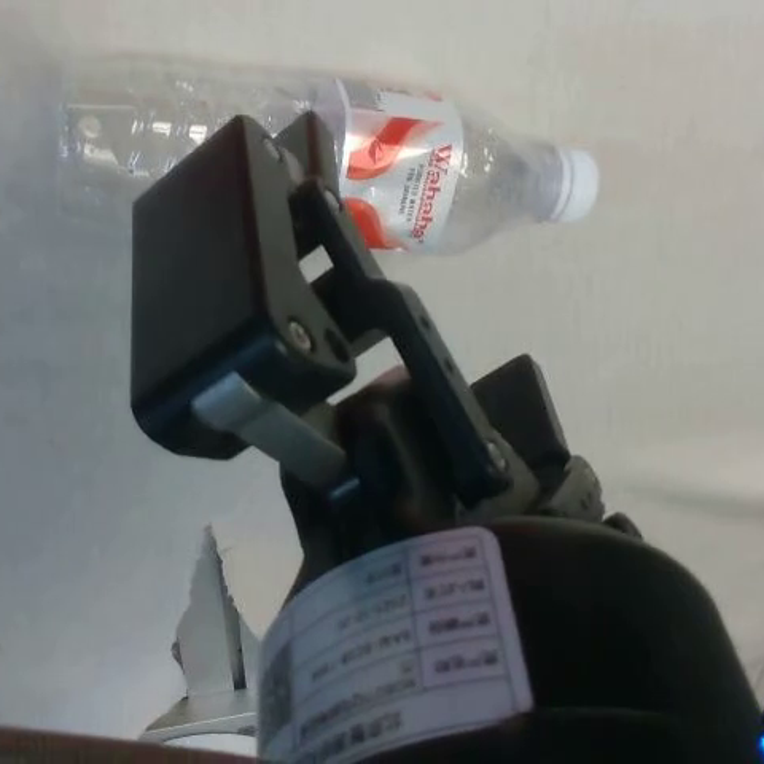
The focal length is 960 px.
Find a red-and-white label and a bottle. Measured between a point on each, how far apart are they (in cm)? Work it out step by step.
Red-and-white label: pixel (403, 136), depth ≈ 37.2 cm
Bottle: pixel (432, 175), depth ≈ 37.9 cm
Offset across the image ≈ 1.8 cm
Depth offset = 37.9 - 37.2 = 0.7 cm
Straight-line distance = sqrt(offset across the image^2 + depth offset^2) = sqrt(1.8^2 + 0.7^2) = 1.9 cm
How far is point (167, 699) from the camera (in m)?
0.65
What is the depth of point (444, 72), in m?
0.42
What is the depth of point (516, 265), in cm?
48.3
